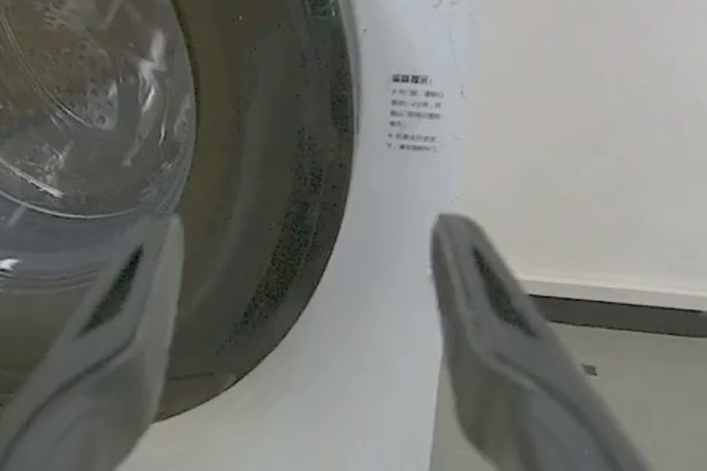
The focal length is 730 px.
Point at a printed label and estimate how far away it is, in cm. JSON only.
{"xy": [411, 88], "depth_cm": 41.1}
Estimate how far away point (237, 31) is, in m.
0.375
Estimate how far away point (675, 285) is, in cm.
96.2
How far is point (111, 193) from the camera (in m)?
0.534
